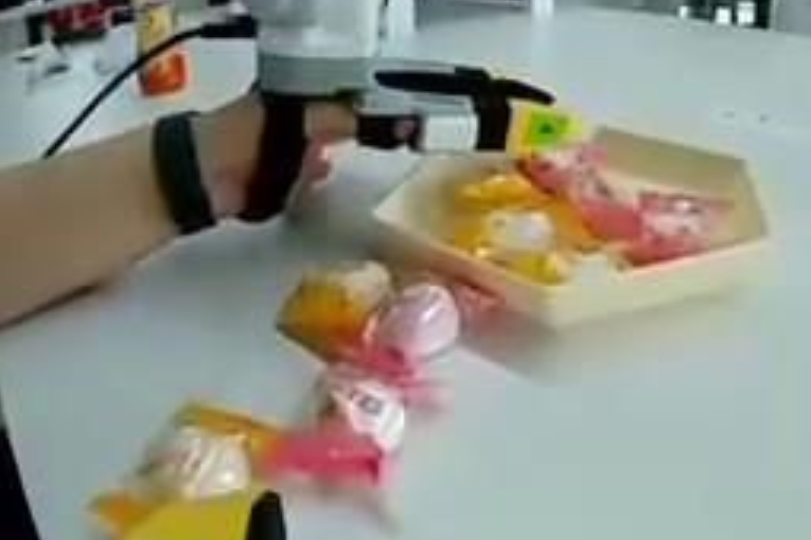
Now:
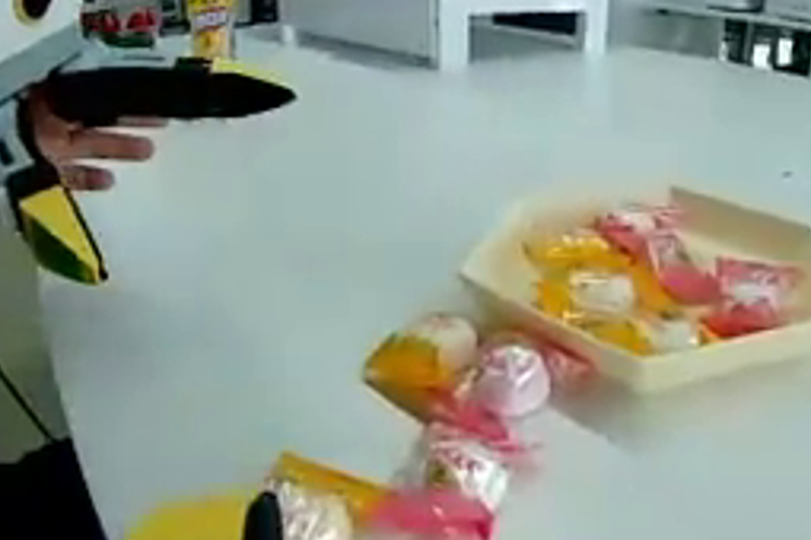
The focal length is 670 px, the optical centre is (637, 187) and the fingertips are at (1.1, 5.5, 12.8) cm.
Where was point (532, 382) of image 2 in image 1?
[439, 318]
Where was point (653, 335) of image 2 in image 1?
[566, 266]
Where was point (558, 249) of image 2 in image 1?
[476, 189]
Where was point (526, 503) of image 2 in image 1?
[427, 437]
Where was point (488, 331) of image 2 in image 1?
[399, 272]
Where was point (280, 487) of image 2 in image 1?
[181, 432]
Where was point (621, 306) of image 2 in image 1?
[538, 242]
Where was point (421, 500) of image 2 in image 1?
[316, 439]
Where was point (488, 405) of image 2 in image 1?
[393, 343]
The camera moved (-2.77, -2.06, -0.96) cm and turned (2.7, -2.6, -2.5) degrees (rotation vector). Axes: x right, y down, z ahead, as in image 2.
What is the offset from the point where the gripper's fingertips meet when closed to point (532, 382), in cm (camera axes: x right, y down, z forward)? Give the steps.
In image 1: (439, 318)
Lens distortion: too large to triangulate
Depth ≈ 27.6 cm
Right of the camera ≈ -4.5 cm
Down from the camera ≈ 8.4 cm
Offset = (right, down, depth) - fingertips = (-4.5, 8.4, 27.6) - (1.1, 5.5, 12.8) = (-5.6, 2.9, 14.8) cm
Between the fingers? no
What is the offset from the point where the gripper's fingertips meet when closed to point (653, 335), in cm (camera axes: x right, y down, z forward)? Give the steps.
In image 1: (566, 266)
Lens distortion: small
Without the rotation = (566, 266) rotated by (-2.7, 2.6, 2.5) degrees = (592, 295)
Disparity in x = 592 - 653 = -61 px
Pixels from centre = 592 - 637 = -45 px
Depth = (focal length × move right - pixels from centre × move ahead) / disparity = (670 × (-2.77) - (-45) × (-0.96)) / (-61) = (-1855.9 - 43.2) / (-61) = -1899.1 / (-61) = 31.1 cm
Right of the camera = (x - centre x) × depth / focal length = (653 - 637) × 31.1 / 670 = 0.7 cm
Down from the camera = (y - centre y) × depth / focal length = (335 - 187) × 31.1 / 670 = 6.9 cm
Offset = (right, down, depth) - fingertips = (0.7, 6.9, 31.1) - (1.1, 5.5, 12.8) = (-0.4, 1.4, 18.3) cm
Between the fingers? no
